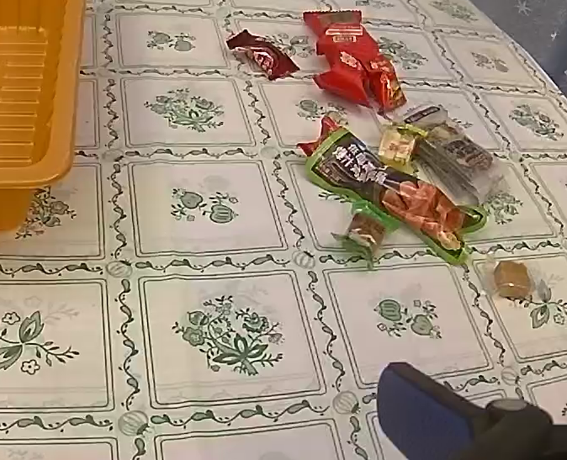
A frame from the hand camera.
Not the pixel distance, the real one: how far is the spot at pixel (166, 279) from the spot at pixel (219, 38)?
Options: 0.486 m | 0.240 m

0.240 m

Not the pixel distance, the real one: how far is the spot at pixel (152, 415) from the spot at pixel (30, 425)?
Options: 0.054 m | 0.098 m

0.054 m

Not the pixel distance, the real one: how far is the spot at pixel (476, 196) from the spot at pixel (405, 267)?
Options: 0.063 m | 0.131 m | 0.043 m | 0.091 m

0.091 m

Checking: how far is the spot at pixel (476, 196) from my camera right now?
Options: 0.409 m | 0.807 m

0.409 m

